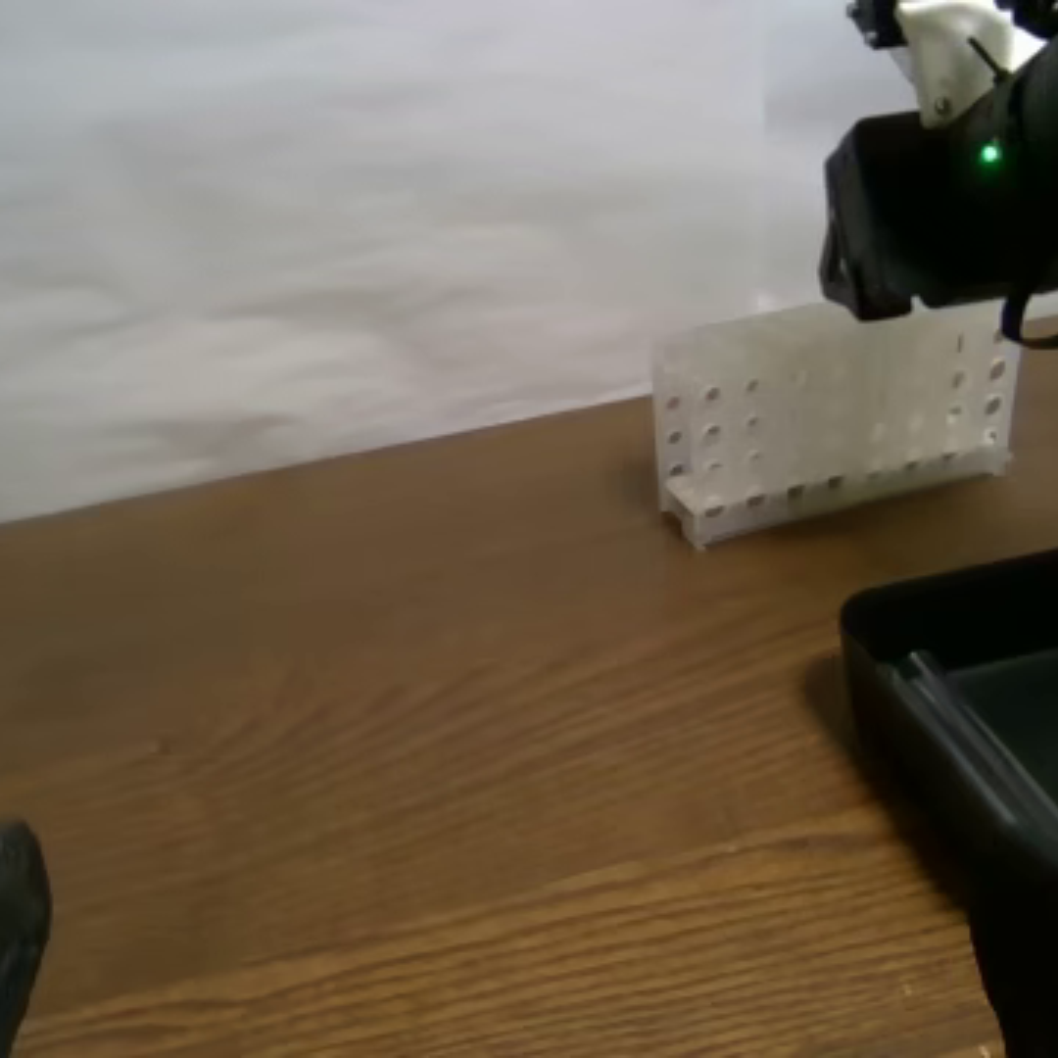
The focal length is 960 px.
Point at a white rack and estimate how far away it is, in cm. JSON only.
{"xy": [827, 412], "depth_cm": 46.0}
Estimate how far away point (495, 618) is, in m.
0.450
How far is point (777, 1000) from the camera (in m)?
0.267
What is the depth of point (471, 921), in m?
0.304
